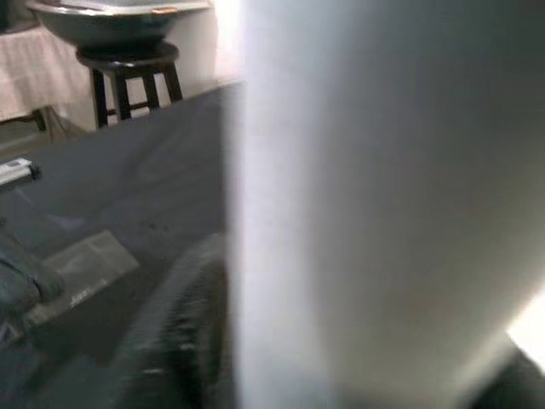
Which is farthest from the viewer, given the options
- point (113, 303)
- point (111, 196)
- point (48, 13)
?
point (48, 13)

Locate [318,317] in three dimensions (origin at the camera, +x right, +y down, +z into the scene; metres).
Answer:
(0.008, 0.022, 0.064)

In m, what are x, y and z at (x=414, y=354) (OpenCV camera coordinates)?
(0.026, 0.029, 0.064)

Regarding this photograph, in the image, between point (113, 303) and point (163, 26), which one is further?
point (163, 26)

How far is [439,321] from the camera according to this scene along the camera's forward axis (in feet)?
0.202

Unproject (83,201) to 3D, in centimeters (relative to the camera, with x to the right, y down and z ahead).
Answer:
(-20.8, 0.1, 37.3)

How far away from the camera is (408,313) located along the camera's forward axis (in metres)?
0.062

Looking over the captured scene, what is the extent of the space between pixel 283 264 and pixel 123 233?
0.315 meters

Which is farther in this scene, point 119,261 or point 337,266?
point 119,261

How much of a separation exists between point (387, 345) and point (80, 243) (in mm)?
334

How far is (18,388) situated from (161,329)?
9.35 inches

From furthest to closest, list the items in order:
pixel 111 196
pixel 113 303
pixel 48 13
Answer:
pixel 48 13 > pixel 111 196 > pixel 113 303

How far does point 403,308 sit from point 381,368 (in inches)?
0.54

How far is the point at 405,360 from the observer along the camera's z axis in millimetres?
65

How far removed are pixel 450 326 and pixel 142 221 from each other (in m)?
0.335

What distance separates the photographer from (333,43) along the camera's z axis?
0.153ft

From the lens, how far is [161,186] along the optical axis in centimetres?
40.2

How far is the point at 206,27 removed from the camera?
95.0 centimetres

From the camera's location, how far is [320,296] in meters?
0.063

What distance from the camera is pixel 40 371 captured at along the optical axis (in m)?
0.234

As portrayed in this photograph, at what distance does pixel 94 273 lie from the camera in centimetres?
29.9

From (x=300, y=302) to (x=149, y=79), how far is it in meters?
0.985

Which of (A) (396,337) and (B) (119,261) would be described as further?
(B) (119,261)
